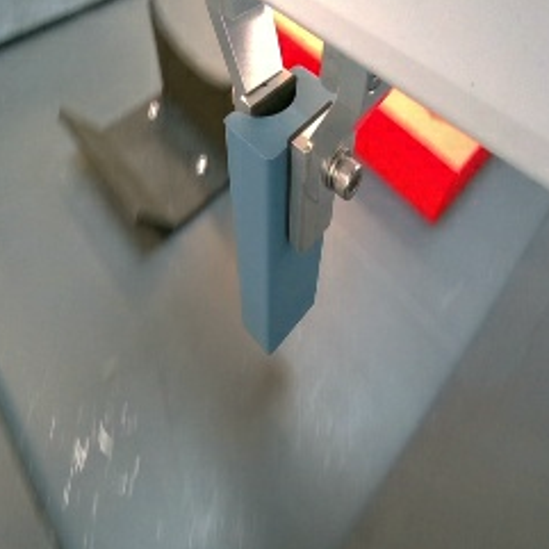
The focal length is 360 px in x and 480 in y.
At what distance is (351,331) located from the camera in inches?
10.27

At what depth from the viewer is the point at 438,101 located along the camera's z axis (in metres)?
0.067

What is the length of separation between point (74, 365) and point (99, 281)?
5.2 cm

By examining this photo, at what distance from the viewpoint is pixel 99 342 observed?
0.248 metres

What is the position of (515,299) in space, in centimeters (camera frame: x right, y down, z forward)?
(17.5, 1.4, 25.7)

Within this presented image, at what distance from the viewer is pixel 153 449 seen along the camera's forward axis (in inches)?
8.63

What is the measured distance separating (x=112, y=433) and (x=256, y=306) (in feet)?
0.388

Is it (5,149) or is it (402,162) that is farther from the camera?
(5,149)

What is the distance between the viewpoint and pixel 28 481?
20.6cm

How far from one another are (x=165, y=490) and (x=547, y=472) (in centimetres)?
20.0

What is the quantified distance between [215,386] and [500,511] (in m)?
0.165

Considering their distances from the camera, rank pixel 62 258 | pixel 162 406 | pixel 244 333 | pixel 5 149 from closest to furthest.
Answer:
pixel 162 406
pixel 244 333
pixel 62 258
pixel 5 149

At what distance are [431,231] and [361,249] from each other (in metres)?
0.066

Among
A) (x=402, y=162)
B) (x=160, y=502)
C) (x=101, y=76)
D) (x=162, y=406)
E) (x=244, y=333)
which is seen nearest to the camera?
(x=160, y=502)

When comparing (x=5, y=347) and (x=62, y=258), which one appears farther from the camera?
(x=62, y=258)

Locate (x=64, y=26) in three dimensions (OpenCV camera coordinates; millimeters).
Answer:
(-248, -220, 416)

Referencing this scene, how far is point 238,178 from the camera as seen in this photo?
0.143 m

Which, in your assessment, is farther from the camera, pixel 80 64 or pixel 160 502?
pixel 80 64

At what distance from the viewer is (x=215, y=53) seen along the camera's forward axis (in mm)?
404

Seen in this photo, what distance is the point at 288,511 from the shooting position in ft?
0.683

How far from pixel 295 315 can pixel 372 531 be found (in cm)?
9.7

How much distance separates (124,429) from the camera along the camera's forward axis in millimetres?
224

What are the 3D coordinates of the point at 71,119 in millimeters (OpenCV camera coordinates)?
(-171, -98, 296)
